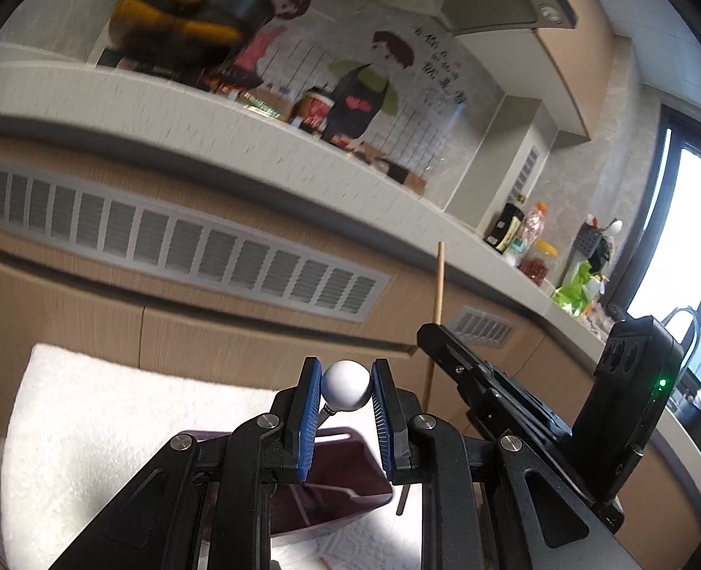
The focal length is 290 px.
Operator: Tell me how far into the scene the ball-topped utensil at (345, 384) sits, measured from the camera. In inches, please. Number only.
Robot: 4.2
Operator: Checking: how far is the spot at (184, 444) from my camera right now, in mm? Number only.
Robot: 61
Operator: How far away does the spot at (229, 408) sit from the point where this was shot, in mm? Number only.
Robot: 337
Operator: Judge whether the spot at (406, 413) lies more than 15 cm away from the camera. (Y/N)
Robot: N
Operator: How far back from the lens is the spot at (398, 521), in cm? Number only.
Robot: 28.5
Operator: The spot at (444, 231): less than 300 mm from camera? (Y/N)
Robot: N
